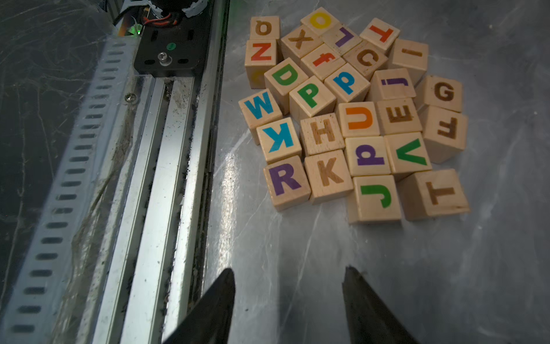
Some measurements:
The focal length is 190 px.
Between pixel (264, 101) and pixel (87, 16), the one more in the foreground is pixel (264, 101).
The camera is separated from pixel (194, 38) by 0.21 m.
In this photo, of pixel (480, 247) and pixel (123, 65), the more distant one is pixel (123, 65).
The z-distance from the camera to pixel (300, 205) is 0.16 m.
The estimated depth of pixel (263, 121) from the camera is 0.16 m.
Pixel (300, 205) lies at a distance from pixel (480, 247) of about 0.14 m.
